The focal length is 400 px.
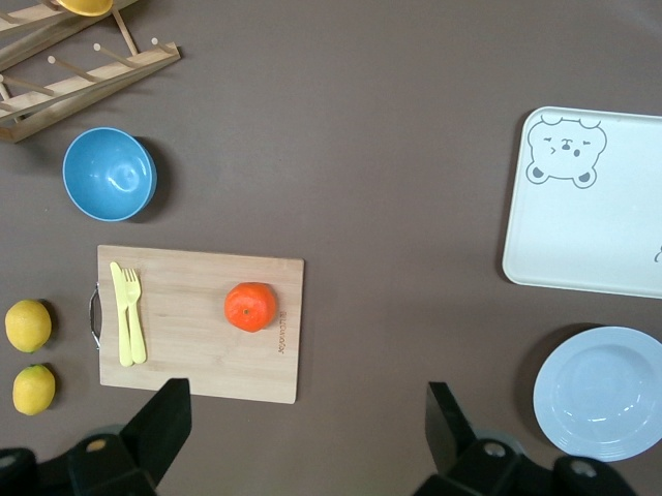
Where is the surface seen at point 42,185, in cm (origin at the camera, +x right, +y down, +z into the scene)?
(-47.2, -10.9, 64.3)

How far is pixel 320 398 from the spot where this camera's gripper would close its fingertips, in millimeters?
533

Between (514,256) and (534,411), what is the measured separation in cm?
26.2

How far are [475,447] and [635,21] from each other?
0.720 m

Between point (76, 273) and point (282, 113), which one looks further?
point (76, 273)

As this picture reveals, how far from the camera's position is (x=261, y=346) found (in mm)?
646

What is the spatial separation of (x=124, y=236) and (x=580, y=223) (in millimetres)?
717

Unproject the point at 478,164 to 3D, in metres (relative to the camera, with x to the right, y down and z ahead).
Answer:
(0.219, -0.133, 0.608)

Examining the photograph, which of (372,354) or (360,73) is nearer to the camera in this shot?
(360,73)

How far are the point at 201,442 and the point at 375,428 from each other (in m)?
0.301

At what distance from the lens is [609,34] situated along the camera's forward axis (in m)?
0.576

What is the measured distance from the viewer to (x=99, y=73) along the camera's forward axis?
0.570 metres

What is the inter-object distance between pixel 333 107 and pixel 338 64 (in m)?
0.064

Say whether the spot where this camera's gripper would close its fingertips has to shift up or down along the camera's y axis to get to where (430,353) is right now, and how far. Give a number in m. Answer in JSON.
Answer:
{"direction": "down", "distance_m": 0.102}

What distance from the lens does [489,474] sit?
9.6 cm

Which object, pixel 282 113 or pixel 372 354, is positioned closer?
pixel 282 113

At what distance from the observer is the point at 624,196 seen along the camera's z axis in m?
0.598

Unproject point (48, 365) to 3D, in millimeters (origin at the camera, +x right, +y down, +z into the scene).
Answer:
(-491, 194, 681)

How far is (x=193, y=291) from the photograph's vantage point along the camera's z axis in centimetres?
64.0

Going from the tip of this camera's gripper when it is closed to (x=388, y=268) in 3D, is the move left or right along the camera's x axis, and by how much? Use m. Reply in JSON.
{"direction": "right", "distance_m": 0.096}

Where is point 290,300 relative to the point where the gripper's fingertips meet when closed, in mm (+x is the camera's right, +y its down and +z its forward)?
(-59, 13, 470)

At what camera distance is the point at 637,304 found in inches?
24.53

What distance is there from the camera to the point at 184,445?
2.251 feet

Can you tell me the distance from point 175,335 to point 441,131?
53.0cm

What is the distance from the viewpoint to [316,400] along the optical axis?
66.6cm
